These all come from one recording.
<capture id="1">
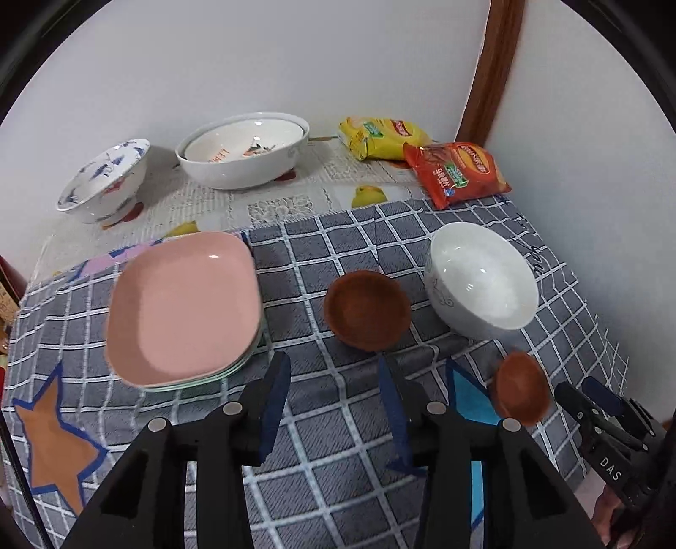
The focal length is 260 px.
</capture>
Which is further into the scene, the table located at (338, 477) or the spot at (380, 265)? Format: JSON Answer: {"estimate": "spot at (380, 265)"}
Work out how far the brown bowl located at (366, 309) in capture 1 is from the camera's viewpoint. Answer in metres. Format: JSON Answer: {"estimate_m": 0.22}
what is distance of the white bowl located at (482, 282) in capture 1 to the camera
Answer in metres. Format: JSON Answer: {"estimate_m": 0.24}
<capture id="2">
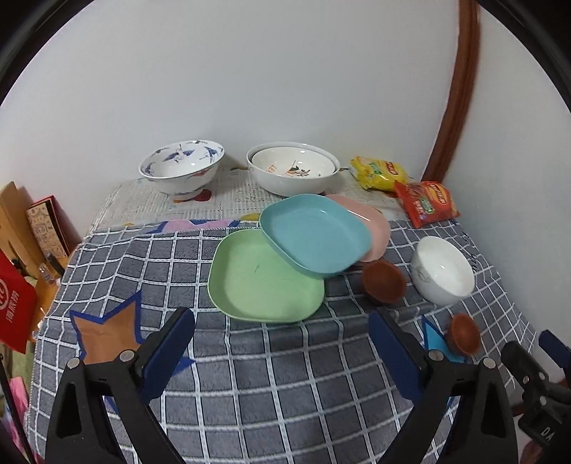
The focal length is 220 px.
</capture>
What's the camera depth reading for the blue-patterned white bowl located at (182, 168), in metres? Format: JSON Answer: {"estimate_m": 0.45}
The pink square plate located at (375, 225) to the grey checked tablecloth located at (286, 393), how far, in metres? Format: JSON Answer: {"estimate_m": 0.31}
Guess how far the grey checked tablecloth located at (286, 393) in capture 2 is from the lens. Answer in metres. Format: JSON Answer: {"estimate_m": 0.19}
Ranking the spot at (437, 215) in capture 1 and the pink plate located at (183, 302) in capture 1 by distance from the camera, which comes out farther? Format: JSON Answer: {"estimate": "spot at (437, 215) in capture 1"}
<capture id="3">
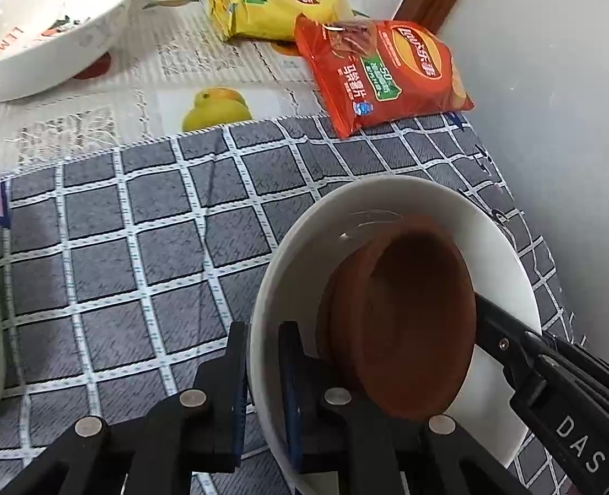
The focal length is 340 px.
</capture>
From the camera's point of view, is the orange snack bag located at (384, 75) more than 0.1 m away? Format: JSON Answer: {"estimate": true}
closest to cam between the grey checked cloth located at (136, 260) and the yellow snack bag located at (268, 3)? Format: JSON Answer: {"estimate": "grey checked cloth"}
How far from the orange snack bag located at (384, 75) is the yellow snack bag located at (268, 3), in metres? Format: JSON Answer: {"estimate_m": 0.13}
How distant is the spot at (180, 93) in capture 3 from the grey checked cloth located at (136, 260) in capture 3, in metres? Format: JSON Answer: {"estimate_m": 0.14}
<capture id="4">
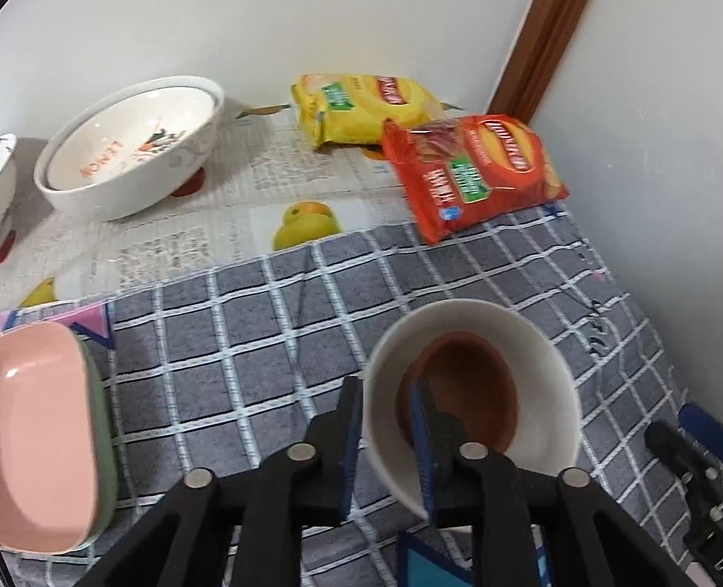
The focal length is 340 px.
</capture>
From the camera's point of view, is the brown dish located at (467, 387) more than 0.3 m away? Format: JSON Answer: {"estimate": false}
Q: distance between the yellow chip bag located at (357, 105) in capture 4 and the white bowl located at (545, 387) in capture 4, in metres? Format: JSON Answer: {"estimate_m": 0.30}
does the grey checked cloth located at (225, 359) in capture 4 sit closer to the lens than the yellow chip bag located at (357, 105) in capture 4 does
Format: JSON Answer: {"estimate": true}
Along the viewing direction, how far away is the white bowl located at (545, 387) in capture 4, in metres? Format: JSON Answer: {"estimate_m": 0.17}
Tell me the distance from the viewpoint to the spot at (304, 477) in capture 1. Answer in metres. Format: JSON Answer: {"estimate_m": 0.15}
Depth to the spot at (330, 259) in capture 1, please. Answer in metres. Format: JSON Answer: {"estimate_m": 0.27}
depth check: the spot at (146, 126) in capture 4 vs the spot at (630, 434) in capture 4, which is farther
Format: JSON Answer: {"estimate": "spot at (146, 126) in capture 4"}
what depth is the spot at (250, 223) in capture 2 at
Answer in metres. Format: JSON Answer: {"estimate_m": 0.36}
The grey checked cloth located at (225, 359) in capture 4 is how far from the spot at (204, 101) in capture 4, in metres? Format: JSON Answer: {"estimate_m": 0.25}
